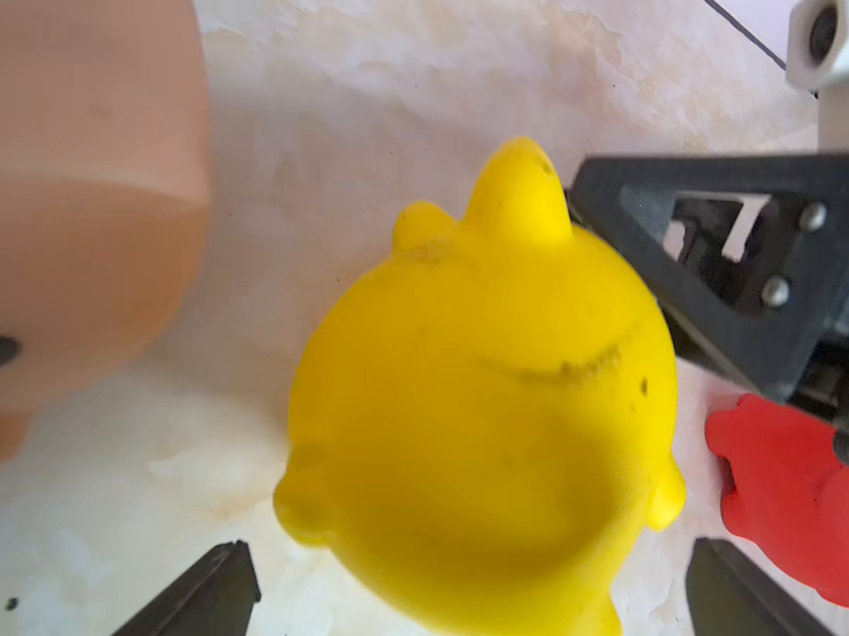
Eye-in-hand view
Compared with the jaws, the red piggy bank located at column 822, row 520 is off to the right.
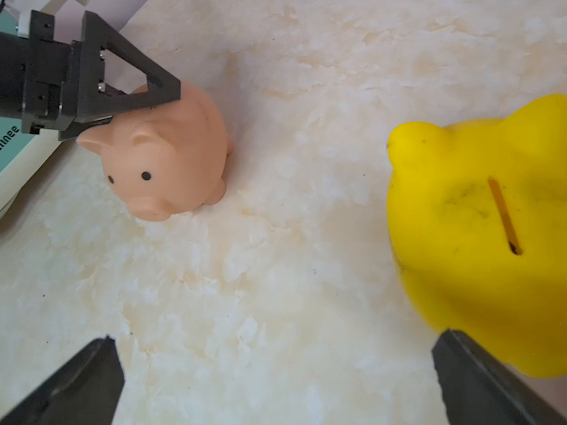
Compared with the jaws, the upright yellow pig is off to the right.
